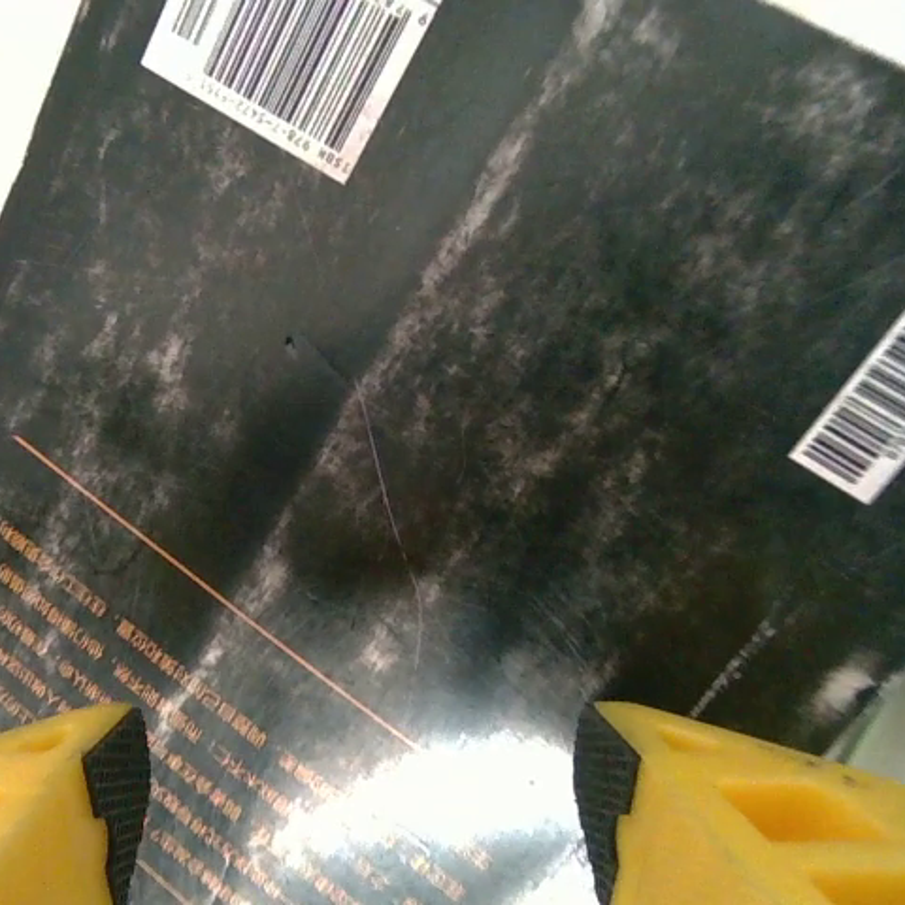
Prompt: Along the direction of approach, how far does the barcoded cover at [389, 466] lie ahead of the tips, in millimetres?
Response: 26 mm along the approach axis.

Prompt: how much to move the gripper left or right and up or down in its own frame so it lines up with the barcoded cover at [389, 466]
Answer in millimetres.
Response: Shift 4 mm to the right and 26 mm up.

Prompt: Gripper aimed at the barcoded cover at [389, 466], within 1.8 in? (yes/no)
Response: yes

